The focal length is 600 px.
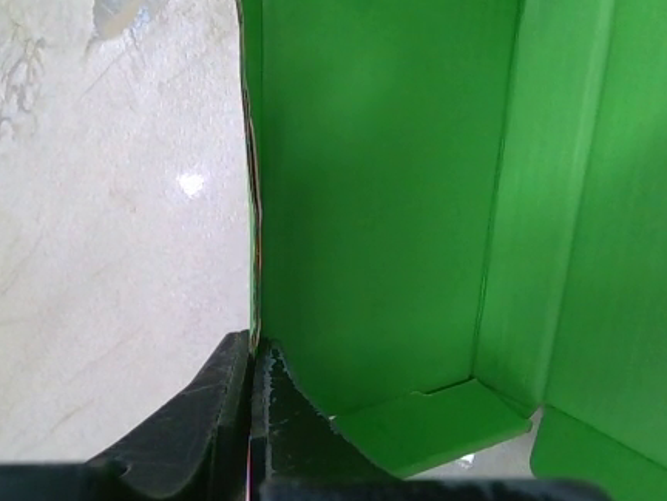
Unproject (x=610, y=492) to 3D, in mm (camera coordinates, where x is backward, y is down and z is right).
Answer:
(-154, 60, 69)

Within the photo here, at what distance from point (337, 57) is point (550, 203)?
0.227 feet

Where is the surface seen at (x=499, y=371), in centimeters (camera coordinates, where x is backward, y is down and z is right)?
(-17.8, 3.5, 4.8)

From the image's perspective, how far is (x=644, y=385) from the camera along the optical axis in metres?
0.149

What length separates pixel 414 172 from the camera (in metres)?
0.151

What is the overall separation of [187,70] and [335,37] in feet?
0.357

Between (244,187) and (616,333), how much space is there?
0.130 meters

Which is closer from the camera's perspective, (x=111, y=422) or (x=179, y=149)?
(x=179, y=149)

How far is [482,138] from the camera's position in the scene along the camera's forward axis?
0.159 metres

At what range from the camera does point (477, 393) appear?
7.03 inches

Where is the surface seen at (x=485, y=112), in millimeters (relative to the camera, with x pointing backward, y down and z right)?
(-157, -35, 39)

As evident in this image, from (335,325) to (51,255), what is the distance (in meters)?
0.172

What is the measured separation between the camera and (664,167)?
0.458ft

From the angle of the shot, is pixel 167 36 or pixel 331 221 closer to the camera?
pixel 331 221

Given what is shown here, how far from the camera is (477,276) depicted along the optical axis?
6.82 inches

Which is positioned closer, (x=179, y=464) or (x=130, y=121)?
(x=179, y=464)

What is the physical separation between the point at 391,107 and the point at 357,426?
0.084 metres

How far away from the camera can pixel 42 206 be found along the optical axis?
0.263 m

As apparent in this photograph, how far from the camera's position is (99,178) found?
0.247 metres

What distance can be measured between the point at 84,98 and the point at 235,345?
162 mm

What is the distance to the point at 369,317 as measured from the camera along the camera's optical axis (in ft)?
0.521

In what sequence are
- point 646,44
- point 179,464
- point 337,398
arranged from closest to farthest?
point 179,464
point 646,44
point 337,398

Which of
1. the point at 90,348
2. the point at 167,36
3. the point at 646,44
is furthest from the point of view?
the point at 90,348
